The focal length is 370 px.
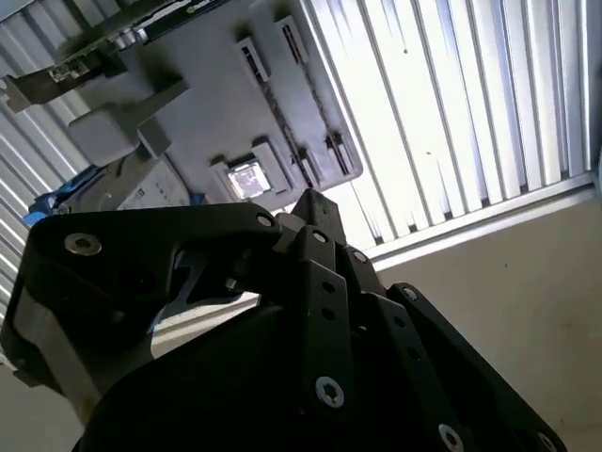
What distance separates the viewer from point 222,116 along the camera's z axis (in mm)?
341

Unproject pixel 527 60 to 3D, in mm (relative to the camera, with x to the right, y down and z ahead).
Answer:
(197, -143, 319)

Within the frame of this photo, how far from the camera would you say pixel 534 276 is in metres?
0.453

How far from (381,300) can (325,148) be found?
0.275 m

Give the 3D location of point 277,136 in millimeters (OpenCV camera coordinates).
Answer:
(-22, -84, 351)

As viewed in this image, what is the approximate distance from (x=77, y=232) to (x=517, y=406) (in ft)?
0.337

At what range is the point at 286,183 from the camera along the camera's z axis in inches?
14.42

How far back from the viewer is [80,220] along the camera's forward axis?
77mm

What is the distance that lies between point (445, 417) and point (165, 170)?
0.331 meters

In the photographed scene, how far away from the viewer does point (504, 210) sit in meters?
0.401

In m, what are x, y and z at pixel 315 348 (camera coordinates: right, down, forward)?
(0.003, 0.023, 0.070)

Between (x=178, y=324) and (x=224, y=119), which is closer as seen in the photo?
(x=224, y=119)

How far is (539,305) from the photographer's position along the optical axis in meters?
0.478

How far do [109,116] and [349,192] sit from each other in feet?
0.800

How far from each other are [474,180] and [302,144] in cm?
18.2

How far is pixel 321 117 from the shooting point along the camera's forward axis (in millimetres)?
341

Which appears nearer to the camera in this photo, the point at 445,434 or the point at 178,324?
the point at 445,434

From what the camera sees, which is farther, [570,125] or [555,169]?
[555,169]

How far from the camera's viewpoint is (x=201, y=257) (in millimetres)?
96

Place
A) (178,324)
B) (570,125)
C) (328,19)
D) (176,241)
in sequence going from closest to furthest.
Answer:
(176,241) → (328,19) → (570,125) → (178,324)

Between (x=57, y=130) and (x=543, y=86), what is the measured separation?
0.456 metres

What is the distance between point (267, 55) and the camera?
1.026ft

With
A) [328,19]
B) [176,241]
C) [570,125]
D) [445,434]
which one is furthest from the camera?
[570,125]
